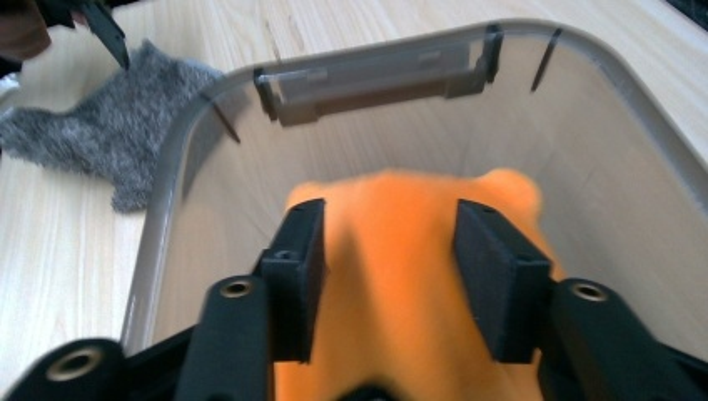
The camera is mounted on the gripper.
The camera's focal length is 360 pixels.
Prompt: Need the farther of pixel [49, 241] and pixel [573, 298] from the camera. Answer in a sentence.
Response: Pixel [49, 241] is further.

Prompt: Need the farther of pixel [279, 39] and pixel [376, 151] from the camera. Answer in a sentence.
Response: Pixel [279, 39] is further.

Prompt: Need the farther of pixel [22, 52] and pixel [538, 331] from the camera. Answer in a sentence.
Response: Pixel [22, 52] is further.

